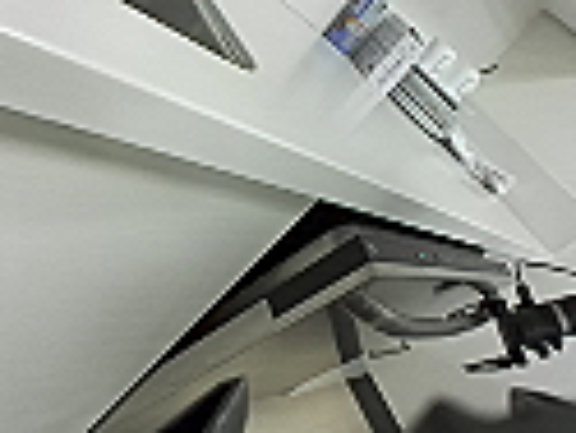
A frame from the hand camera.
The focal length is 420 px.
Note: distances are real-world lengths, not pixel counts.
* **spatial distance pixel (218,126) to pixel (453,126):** 102 cm
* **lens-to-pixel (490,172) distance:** 122 cm
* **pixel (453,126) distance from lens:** 114 cm
